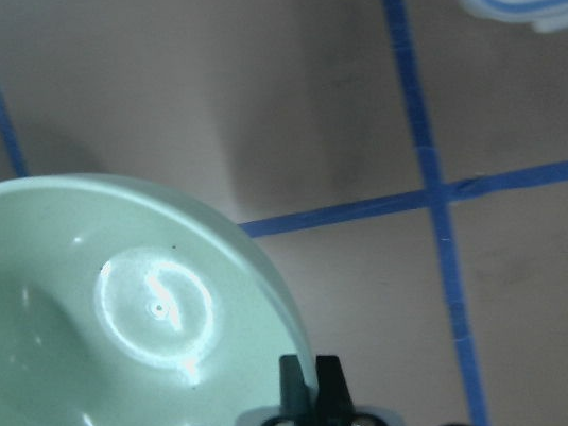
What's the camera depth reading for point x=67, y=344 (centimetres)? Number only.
17.9

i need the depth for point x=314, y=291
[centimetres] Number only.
29.0

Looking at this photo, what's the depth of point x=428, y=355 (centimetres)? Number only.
28.6

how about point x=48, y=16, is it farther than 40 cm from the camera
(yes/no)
No.

